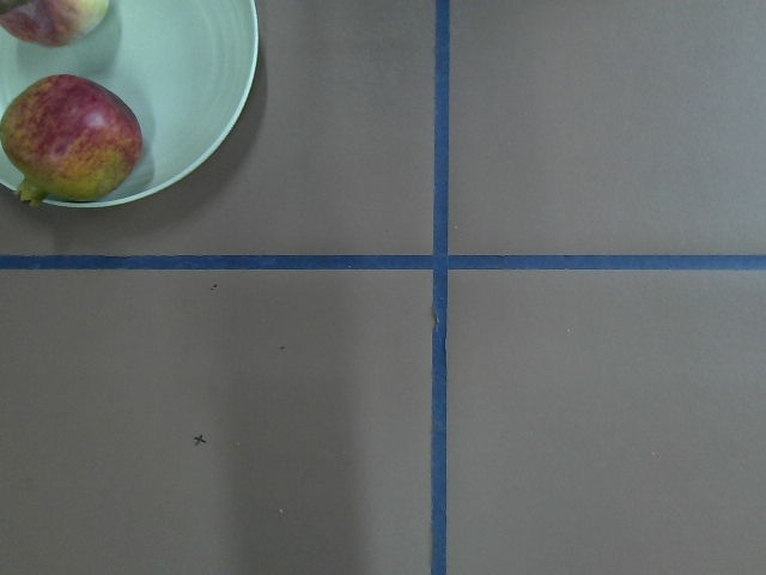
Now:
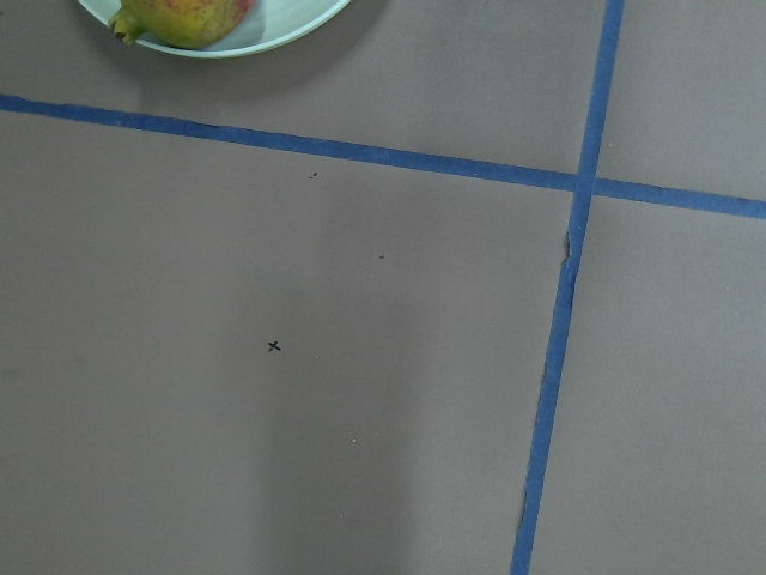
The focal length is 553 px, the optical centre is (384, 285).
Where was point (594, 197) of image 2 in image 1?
[449, 271]
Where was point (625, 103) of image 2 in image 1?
[462, 192]
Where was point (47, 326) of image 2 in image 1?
out of view
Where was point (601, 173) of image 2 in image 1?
[452, 250]
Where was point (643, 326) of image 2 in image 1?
[506, 372]
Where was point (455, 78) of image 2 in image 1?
[321, 189]
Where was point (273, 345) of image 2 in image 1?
[199, 439]
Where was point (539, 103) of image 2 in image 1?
[393, 201]
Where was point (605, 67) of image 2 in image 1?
[441, 165]
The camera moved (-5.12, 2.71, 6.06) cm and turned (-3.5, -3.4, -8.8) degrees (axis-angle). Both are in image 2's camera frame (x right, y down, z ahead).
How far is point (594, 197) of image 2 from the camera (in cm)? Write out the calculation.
In image 1: (449, 271)
Lens distortion: small
With the camera's turn undone = (449, 271) rotated by (3.5, 3.4, 8.8) degrees = (487, 250)
Disparity in x = 487 - 594 = -107 px
Pixels from centre = 487 - 384 = 103 px
Depth = (focal length * move right - pixels from centre * move ahead) / disparity = (553 * (-5.12) - 103 * 6.06) / (-107) = (-2831.36 - 624.18) / (-107) = -3455.54 / (-107) = 32.3 cm
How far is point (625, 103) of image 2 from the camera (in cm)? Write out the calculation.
In image 1: (462, 192)
Lens distortion: small
With the camera's turn undone = (462, 192) rotated by (3.5, 3.4, 8.8) degrees = (513, 172)
Disparity in x = 513 - 625 = -112 px
Pixels from centre = 513 - 384 = 129 px
Depth = (focal length * move right - pixels from centre * move ahead) / disparity = (553 * (-5.12) - 129 * 6.06) / (-112) = (-2831.36 - 781.74) / (-112) = -3613.1 / (-112) = 32.3 cm
